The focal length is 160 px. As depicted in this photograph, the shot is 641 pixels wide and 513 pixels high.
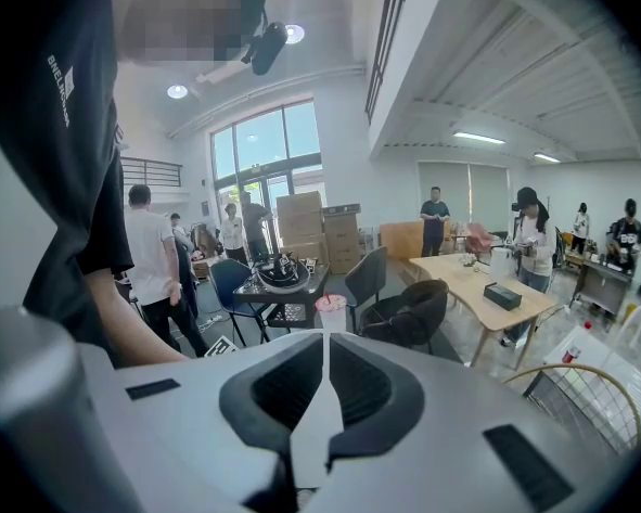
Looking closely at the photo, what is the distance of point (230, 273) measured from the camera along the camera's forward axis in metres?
1.452

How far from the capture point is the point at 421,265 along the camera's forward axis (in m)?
1.613

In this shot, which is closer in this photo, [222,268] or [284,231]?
[222,268]

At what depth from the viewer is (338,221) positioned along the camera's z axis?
9.004 ft

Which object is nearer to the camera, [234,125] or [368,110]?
[368,110]

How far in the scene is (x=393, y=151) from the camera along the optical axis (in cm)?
334.1

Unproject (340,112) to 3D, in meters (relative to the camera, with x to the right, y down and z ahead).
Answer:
(0.448, -3.593, 3.267)

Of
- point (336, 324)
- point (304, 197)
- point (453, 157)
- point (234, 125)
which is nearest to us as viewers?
point (336, 324)

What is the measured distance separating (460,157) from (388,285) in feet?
13.118

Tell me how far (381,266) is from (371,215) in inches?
117.64

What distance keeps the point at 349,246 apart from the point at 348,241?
0.098 m

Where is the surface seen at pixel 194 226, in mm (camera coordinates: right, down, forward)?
(-3833, -913, 4284)

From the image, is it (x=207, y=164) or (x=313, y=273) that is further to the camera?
(x=207, y=164)

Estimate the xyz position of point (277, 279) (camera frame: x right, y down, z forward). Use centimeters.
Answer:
(-27.5, 14.4, 101.6)

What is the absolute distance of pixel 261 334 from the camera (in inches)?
49.25

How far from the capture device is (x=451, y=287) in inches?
41.78

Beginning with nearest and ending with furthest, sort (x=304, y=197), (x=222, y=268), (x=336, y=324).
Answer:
(x=336, y=324) < (x=222, y=268) < (x=304, y=197)

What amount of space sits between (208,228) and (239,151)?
251.7cm

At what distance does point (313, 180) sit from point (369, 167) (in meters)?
1.454

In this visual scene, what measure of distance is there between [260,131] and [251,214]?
308.5 cm

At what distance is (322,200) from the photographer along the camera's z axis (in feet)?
13.257

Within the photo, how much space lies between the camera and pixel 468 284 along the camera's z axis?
1.033 meters

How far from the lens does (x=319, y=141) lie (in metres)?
3.571
